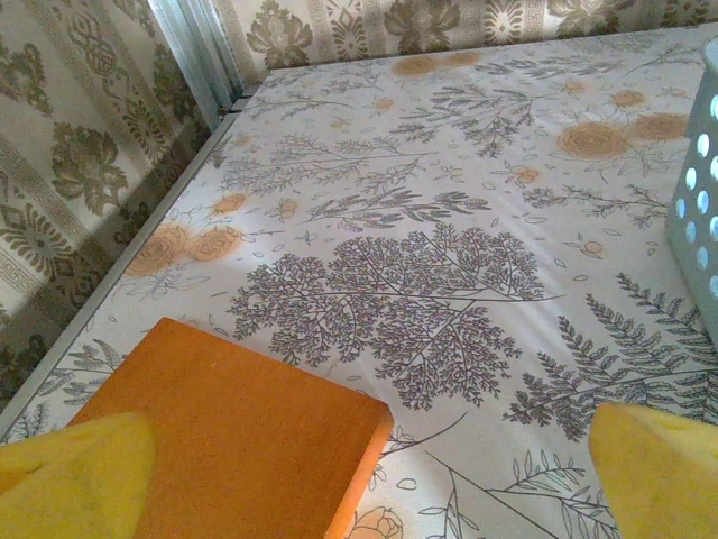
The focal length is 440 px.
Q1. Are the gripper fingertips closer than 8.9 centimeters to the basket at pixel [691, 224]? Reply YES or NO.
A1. NO

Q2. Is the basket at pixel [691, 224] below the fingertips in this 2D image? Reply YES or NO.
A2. NO

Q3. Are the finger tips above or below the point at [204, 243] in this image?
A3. below

